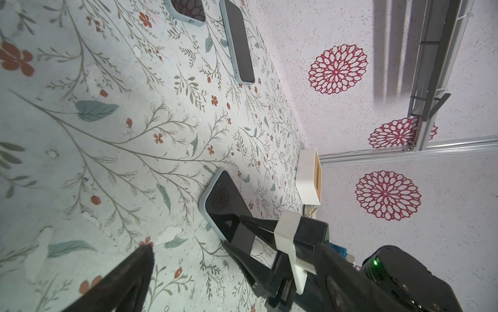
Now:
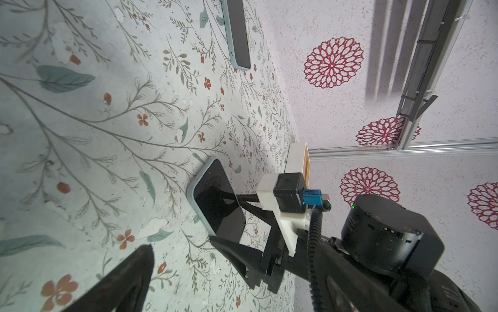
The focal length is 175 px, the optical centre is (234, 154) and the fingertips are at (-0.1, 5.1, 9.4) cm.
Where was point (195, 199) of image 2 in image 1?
[206, 209]
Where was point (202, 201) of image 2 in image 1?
[213, 210]
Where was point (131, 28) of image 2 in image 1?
[147, 61]
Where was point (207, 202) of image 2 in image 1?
[218, 212]
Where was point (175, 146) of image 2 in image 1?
[187, 159]
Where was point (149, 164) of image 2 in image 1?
[164, 177]
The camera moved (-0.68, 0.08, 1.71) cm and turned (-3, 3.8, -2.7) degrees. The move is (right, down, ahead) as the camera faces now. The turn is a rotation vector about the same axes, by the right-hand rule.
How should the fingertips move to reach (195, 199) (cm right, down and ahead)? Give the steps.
Match in image 1: (206, 209)
Lens distortion: small
Corrected for the turn = (206, 209) rotated by (3, -3.8, 2.7) degrees = (192, 198)
Parallax in x = 192 - 195 = -3 px, too small to triangulate
Depth ≈ 21.7 cm
Right of the camera ≈ -4.8 cm
Down from the camera ≈ 5.2 cm
Offset = (right, down, depth) - fingertips = (-4.8, 5.2, 21.7) - (-0.1, 5.1, 9.4) = (-4.7, 0.1, 12.3) cm
Between the fingers? no
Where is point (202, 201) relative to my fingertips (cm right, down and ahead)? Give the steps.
Match in image 1: (213, 210)
Lens distortion: small
Corrected for the turn = (213, 210) rotated by (3, -3.8, 2.7) degrees = (199, 199)
Parallax in x = 199 - 202 = -3 px, too small to triangulate
Depth ≈ 22.8 cm
Right of the camera ≈ -4.1 cm
Down from the camera ≈ 5.7 cm
Offset = (right, down, depth) - fingertips = (-4.1, 5.7, 22.8) - (-0.1, 5.1, 9.4) = (-4.0, 0.6, 13.4) cm
Between the fingers? no
